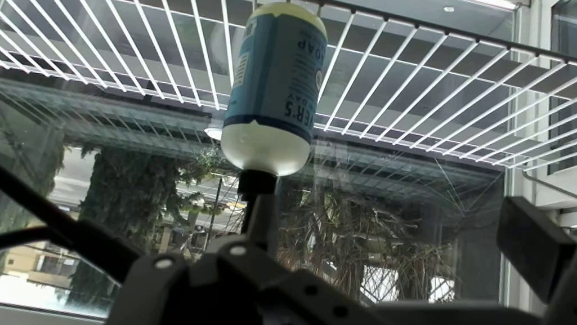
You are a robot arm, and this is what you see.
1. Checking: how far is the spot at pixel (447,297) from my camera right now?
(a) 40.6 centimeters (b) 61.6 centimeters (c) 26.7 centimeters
(b)
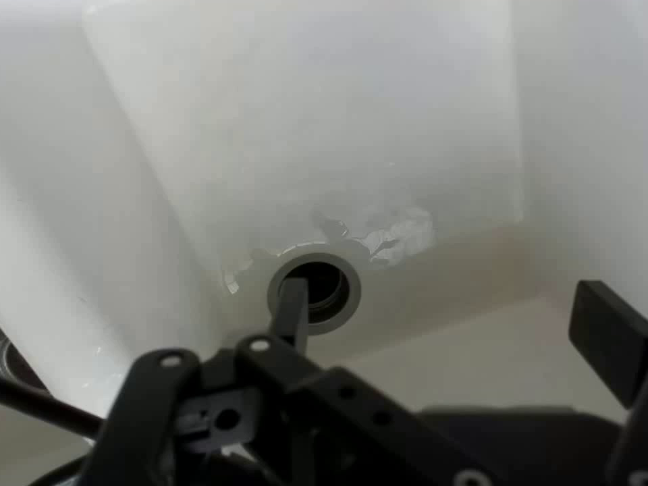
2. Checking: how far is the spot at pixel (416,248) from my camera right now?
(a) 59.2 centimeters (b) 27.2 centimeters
(a)
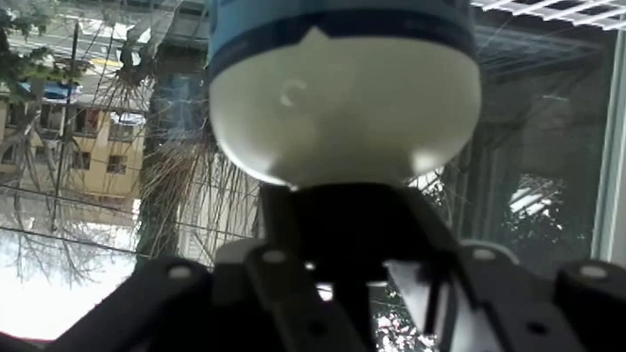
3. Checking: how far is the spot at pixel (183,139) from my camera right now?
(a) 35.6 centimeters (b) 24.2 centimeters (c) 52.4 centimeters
(c)
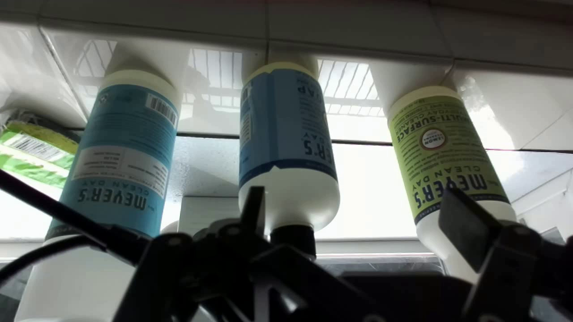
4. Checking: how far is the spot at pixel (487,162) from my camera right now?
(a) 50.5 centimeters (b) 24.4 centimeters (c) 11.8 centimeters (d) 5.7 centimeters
(b)
